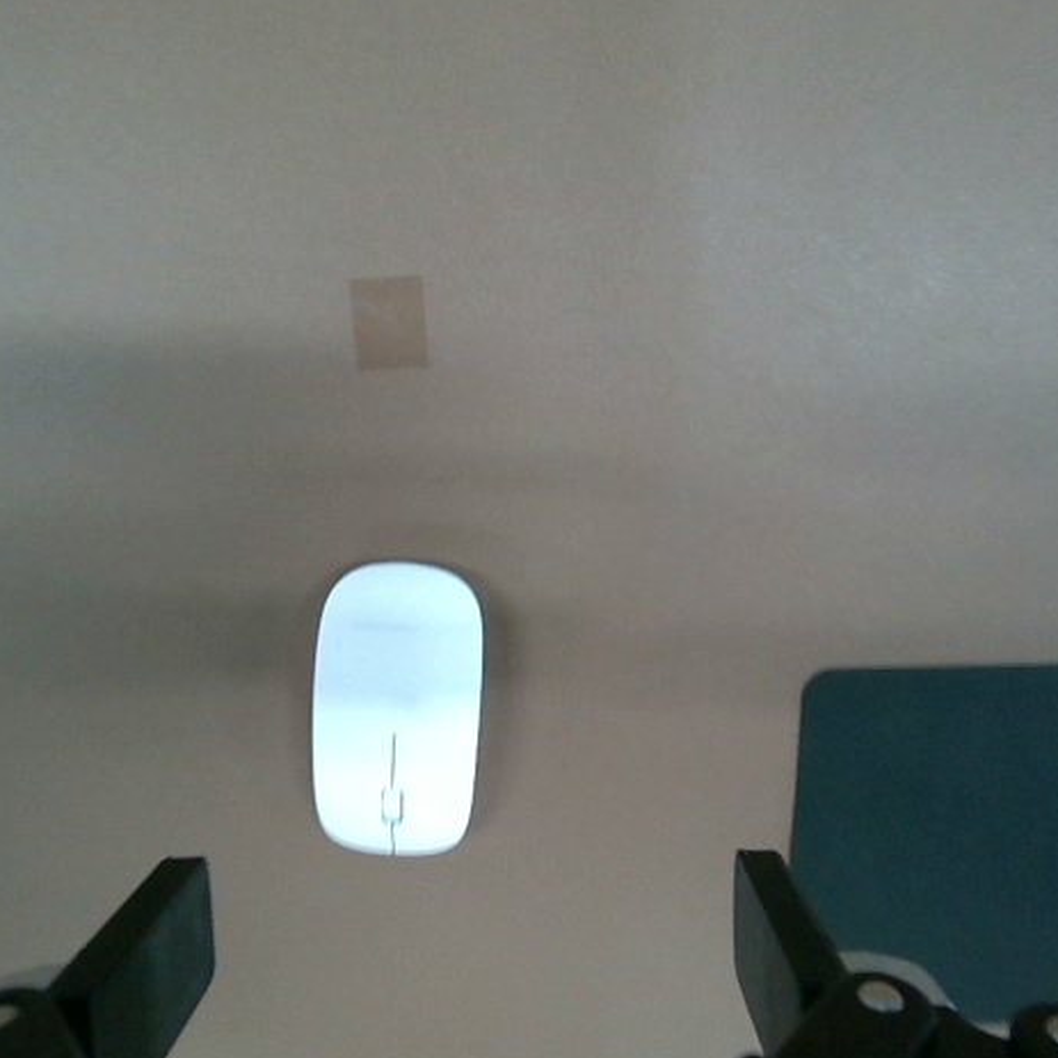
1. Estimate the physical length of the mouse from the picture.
11.4 cm
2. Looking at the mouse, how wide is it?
6.0 cm
